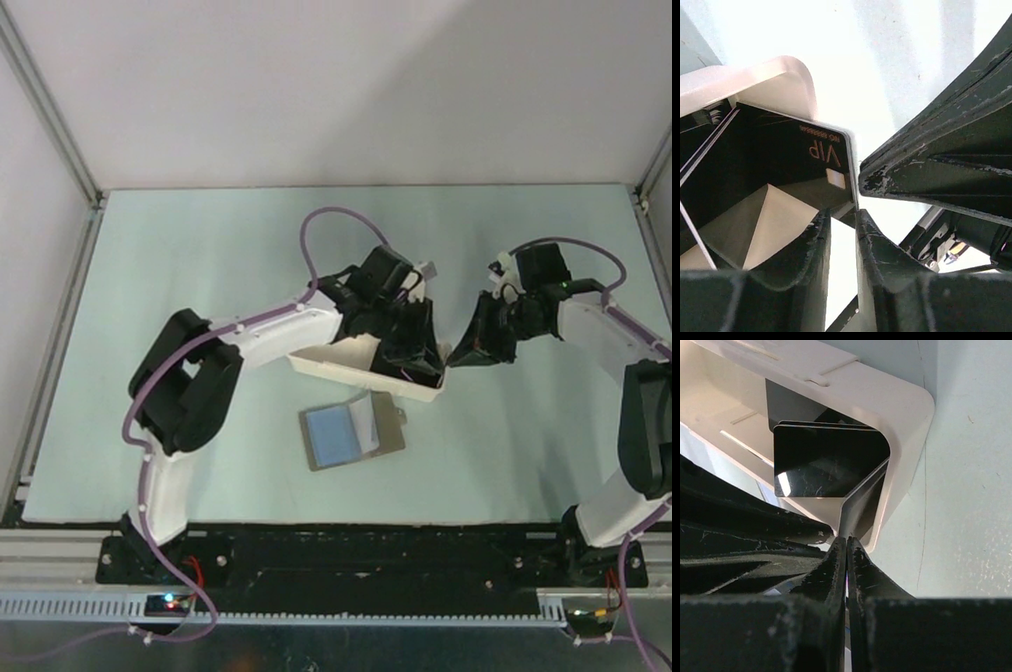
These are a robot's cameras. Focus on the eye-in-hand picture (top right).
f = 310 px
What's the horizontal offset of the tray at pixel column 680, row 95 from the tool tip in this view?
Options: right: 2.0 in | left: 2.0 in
left: 2.0 in
